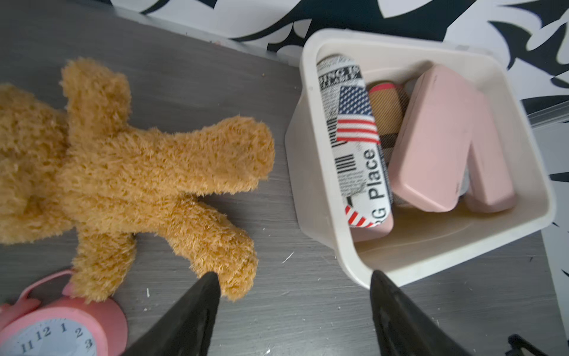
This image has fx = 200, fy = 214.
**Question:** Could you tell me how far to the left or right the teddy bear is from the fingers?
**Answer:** left 17.9 cm

